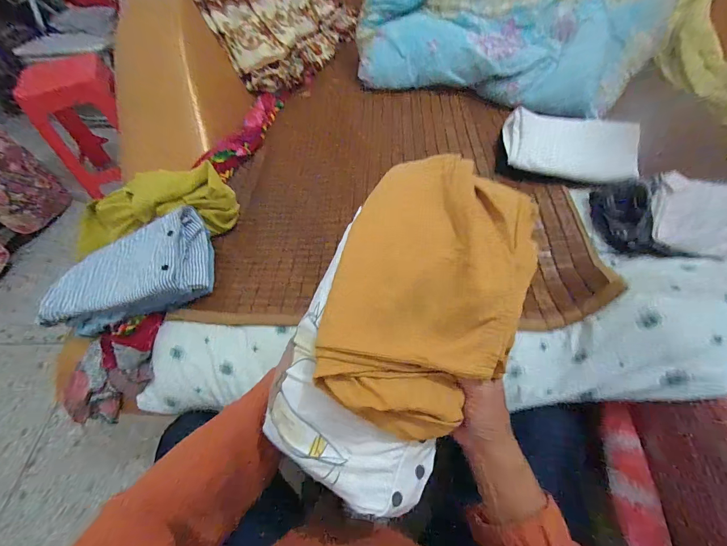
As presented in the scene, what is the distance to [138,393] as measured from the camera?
551 mm

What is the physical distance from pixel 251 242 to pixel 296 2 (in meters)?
1.05

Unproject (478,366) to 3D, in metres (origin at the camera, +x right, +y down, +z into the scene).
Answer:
(0.098, 0.079, 0.271)

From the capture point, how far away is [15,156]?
1260 mm

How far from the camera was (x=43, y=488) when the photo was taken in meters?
0.81

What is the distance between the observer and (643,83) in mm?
1087

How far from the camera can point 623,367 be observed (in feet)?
1.36

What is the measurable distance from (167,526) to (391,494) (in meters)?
0.20

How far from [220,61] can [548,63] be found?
2.914 feet

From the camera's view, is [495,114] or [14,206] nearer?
[495,114]

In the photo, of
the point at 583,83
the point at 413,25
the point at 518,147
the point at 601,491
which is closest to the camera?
the point at 601,491

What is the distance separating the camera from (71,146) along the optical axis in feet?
4.63

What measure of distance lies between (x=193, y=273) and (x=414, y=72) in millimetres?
809

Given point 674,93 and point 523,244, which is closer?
point 523,244

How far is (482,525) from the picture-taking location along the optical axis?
0.960 feet

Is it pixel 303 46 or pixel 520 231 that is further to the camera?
pixel 303 46

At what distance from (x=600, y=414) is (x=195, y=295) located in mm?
674

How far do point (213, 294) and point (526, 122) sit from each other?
0.78 metres

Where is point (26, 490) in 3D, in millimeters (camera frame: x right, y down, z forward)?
(-869, 559, 825)

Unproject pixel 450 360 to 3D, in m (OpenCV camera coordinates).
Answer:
(0.074, 0.074, 0.272)

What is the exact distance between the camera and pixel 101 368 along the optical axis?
56.2 centimetres

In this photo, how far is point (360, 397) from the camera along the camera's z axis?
0.826 ft

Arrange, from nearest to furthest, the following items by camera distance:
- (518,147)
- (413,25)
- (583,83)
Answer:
(518,147) < (583,83) < (413,25)
